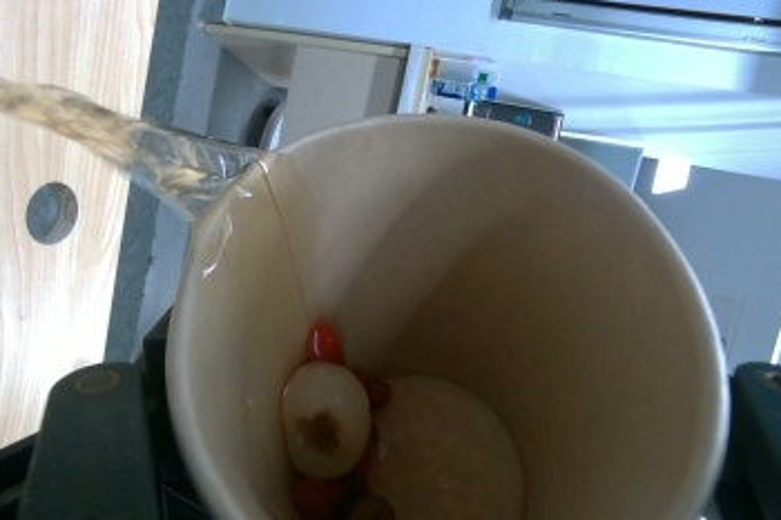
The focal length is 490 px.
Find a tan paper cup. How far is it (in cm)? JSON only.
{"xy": [431, 230], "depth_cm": 11.3}
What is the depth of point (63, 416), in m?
0.061
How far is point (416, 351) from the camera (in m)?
0.152
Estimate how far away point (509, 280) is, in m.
0.111
